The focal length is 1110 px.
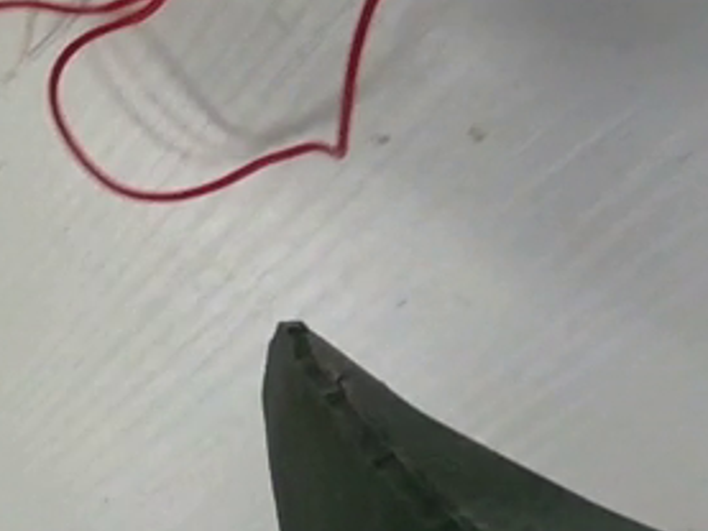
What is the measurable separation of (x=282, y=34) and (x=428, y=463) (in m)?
0.11

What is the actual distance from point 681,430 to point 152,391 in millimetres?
112

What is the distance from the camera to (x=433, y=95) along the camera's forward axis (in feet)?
0.63

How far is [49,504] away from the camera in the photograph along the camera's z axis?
30.0 centimetres

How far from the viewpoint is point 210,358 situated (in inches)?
9.67

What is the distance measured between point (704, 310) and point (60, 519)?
183 mm

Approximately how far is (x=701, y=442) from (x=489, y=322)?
4.2 centimetres

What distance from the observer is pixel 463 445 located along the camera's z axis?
10.7 centimetres

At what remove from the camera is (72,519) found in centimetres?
30.1

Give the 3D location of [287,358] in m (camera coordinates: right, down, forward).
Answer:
(-0.009, 0.011, 0.136)

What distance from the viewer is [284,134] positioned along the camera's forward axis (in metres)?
0.20

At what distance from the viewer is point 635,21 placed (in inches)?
6.89

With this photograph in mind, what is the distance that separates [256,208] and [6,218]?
6.3 centimetres

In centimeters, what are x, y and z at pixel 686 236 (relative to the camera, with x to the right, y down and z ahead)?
(5.1, -0.5, 19.4)

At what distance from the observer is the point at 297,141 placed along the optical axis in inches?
8.05

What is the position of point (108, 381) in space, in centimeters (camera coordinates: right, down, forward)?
(-5.9, 2.8, 26.2)

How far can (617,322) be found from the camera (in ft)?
0.68
